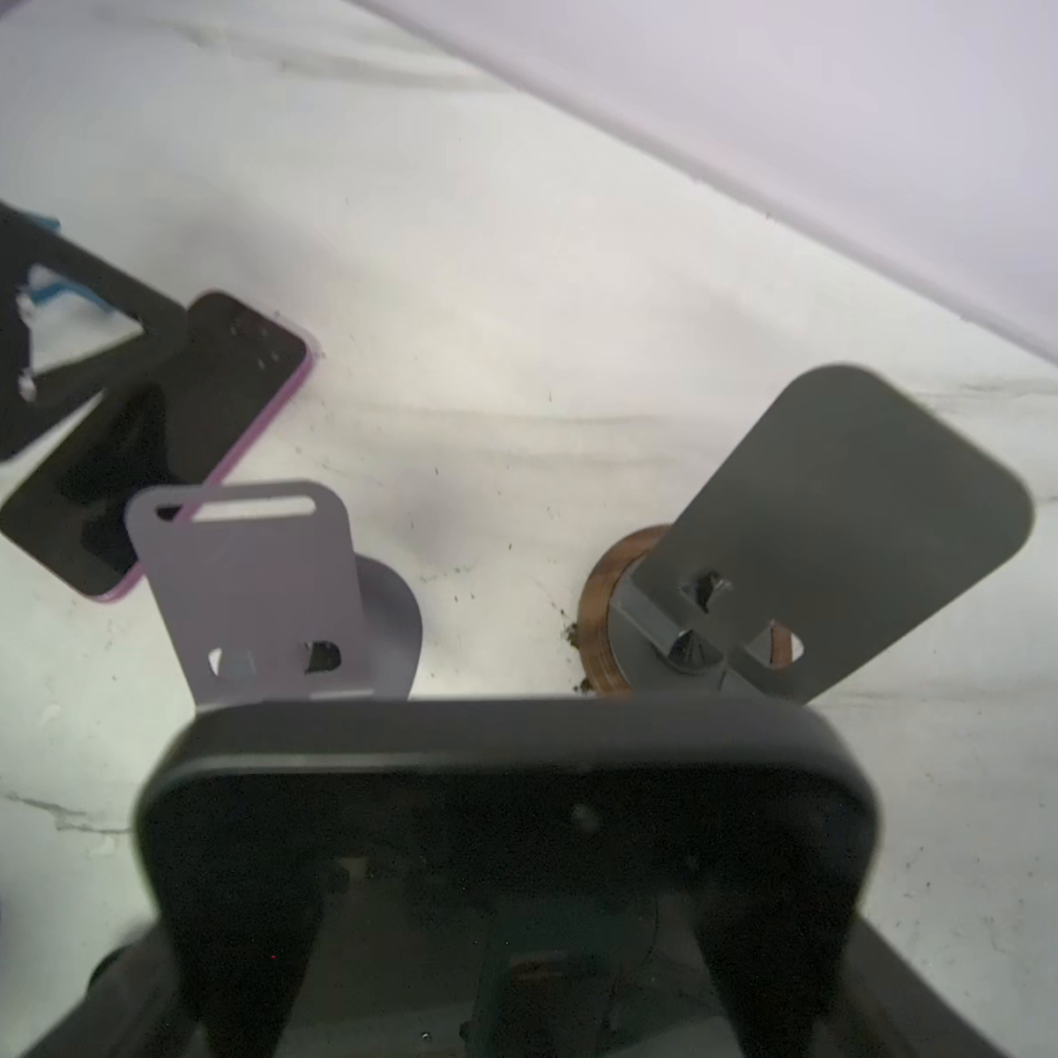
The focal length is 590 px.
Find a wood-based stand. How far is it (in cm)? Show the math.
Pixel: (838, 522)
Endpoints: (710, 478), (874, 656)
Span in pixels = √((874 - 710)² + (656 - 478)²) = 242 px
Physical span ≈ 6.8 cm
Depth = focal length × physical span / span in pixels = 590 × 6.8 / 242 = 16.6 cm
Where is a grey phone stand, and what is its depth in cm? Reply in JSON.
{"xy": [250, 568], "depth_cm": 17.2}
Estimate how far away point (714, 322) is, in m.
0.329
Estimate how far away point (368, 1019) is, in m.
0.072
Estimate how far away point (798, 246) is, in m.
0.352
